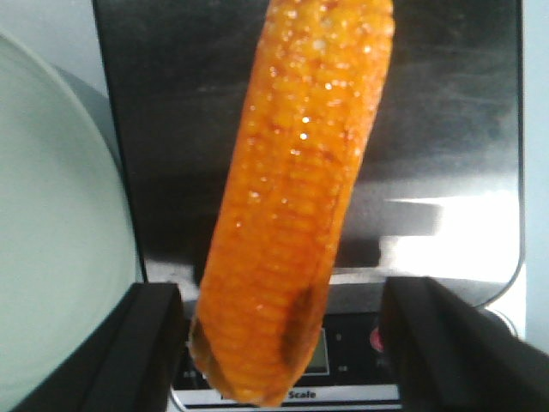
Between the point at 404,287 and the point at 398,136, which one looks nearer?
the point at 404,287

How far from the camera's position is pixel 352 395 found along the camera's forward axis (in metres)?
0.178

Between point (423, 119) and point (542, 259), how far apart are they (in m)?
0.094

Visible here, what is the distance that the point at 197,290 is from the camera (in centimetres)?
16.1

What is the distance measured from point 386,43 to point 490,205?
70 mm

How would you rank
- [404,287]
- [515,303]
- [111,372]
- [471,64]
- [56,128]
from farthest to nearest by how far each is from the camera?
[56,128], [515,303], [471,64], [404,287], [111,372]

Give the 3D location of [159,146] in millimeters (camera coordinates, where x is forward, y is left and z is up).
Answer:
(151, 40, 18)

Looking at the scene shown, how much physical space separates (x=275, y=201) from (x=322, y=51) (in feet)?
0.128

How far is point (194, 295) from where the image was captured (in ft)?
0.530

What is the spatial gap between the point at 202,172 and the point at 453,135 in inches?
3.39

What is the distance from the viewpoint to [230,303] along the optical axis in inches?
4.60

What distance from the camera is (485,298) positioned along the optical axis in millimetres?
150

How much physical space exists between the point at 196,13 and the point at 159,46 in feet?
0.056

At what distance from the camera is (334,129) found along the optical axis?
10.7cm

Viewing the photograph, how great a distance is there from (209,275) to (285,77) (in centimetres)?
5.9

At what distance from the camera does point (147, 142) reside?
15.1 centimetres

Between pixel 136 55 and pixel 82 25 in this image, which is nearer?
pixel 136 55

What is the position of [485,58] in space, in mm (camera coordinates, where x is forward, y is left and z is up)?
(135, -68, 43)

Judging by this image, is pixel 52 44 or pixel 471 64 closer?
pixel 471 64

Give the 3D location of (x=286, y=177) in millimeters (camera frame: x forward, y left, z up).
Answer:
(109, -4, 5)

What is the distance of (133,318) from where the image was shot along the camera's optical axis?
0.309 ft

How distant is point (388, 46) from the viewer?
0.362ft

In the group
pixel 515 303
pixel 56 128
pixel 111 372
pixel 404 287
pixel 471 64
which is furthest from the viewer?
pixel 56 128
